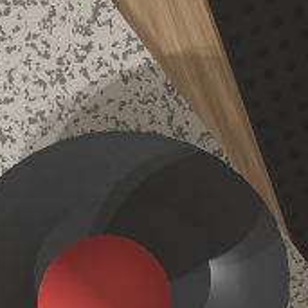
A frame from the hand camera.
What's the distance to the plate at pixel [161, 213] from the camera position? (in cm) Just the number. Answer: 22.4
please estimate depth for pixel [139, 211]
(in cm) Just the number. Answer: 22.3
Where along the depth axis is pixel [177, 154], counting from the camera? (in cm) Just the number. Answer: 20.5
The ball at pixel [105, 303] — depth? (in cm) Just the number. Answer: 17.4
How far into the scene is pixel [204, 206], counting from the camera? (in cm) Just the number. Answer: 21.8
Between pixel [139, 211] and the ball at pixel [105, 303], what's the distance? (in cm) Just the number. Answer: 5.8
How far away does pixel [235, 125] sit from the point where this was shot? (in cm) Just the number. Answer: 22.4
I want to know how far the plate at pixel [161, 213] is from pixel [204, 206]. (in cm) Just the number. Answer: 2.1
